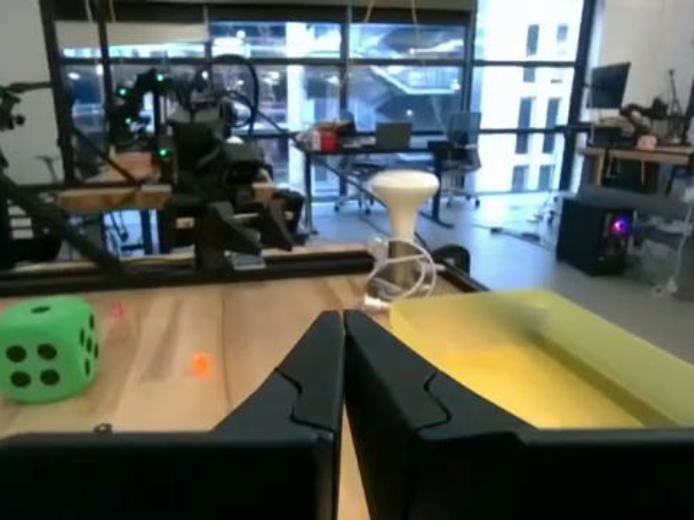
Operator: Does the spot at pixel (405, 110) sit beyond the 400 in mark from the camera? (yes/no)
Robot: No.
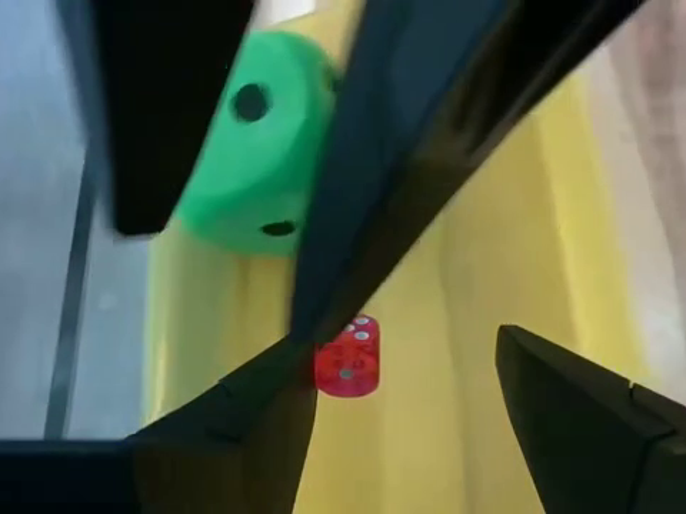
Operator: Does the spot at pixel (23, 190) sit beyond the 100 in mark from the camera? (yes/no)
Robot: No.
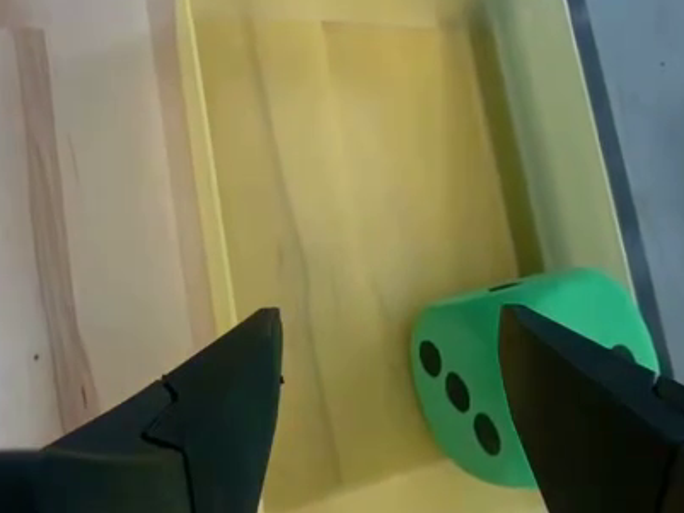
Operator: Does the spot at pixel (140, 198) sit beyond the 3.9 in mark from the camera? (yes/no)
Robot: Yes.
